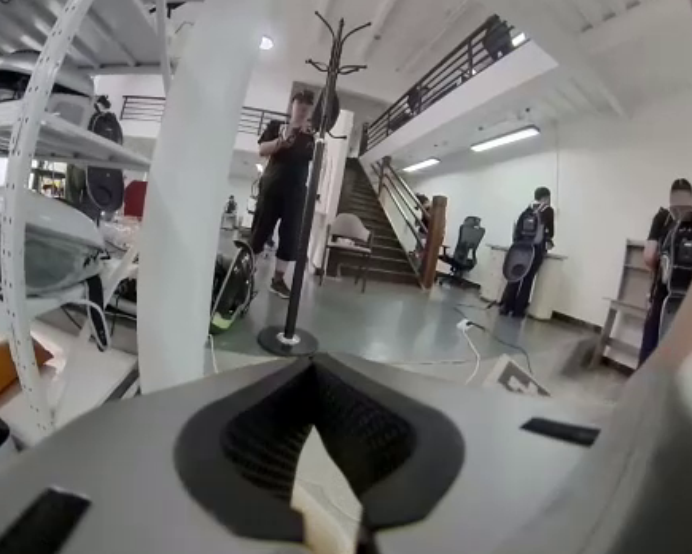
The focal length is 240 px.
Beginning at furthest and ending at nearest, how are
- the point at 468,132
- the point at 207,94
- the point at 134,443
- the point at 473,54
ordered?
the point at 468,132 > the point at 473,54 > the point at 207,94 > the point at 134,443

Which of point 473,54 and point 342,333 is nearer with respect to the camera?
point 342,333

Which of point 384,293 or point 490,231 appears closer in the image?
point 384,293

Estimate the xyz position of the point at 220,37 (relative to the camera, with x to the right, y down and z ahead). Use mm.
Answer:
(-365, -752, 462)

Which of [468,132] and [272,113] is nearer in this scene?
[468,132]

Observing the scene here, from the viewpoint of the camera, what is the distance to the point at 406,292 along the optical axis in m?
2.563

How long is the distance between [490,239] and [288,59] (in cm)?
580.0

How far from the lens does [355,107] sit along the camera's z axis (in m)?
5.296

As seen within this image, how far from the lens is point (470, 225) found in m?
3.204

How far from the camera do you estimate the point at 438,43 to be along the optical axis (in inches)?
140.46

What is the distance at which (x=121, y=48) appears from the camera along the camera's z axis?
1.165 ft

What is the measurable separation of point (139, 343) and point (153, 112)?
6.258 metres

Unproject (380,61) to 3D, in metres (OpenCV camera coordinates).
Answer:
(1.073, -5.061, 4.451)

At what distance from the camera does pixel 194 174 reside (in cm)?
57.7

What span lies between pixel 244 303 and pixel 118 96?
266.67 inches

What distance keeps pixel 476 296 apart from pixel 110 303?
3.408m

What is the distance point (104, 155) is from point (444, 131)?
12.525 ft

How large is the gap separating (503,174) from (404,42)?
3.654m

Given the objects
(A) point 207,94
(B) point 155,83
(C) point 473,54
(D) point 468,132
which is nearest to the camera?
(A) point 207,94

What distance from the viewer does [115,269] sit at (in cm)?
52.4

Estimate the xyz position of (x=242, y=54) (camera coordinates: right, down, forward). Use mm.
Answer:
(-311, -726, 536)

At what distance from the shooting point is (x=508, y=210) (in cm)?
300.1

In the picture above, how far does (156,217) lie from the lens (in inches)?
21.79
